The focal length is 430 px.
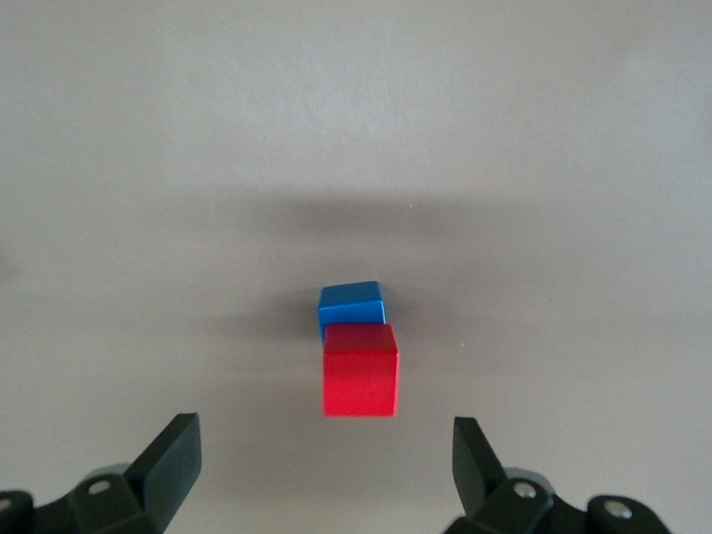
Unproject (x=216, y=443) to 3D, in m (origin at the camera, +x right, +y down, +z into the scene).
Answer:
(-0.134, 0.164, 0.403)

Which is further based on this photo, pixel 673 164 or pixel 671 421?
pixel 671 421

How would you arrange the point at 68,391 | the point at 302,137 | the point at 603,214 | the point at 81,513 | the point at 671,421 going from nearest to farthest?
the point at 81,513 < the point at 302,137 < the point at 603,214 < the point at 68,391 < the point at 671,421

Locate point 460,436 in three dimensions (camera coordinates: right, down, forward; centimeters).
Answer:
(3.2, 5.3, 13.6)

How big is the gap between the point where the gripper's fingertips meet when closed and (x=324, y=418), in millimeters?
250

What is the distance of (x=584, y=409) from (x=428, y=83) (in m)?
0.328

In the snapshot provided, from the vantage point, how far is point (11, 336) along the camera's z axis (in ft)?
1.213

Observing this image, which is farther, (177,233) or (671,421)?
(671,421)

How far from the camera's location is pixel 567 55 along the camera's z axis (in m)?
0.324

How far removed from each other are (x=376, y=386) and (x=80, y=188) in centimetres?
27.8

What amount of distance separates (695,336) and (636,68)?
243 mm

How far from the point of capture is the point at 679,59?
32.7 cm

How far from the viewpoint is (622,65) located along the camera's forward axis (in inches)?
12.86

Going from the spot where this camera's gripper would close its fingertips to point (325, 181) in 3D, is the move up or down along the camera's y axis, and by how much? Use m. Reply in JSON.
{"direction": "up", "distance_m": 0.129}

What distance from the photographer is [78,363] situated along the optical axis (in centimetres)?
37.8

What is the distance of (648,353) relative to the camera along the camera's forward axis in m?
0.391

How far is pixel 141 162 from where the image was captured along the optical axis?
33.5 cm

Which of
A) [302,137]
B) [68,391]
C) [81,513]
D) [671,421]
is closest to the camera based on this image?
[81,513]

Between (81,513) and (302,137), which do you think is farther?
(302,137)

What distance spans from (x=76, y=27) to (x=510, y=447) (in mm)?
506

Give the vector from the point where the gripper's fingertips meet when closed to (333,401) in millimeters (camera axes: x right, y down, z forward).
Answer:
(-6, 28, 122)

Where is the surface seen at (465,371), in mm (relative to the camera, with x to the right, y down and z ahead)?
(97, 93, 391)

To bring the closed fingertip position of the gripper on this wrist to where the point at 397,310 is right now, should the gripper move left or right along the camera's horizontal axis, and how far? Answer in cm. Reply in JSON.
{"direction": "right", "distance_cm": 4.4}

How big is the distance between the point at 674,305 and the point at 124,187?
480 millimetres

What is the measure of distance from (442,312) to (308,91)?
21.0 cm

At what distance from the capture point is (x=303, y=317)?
14.68 inches

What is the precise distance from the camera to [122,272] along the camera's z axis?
35.8 cm
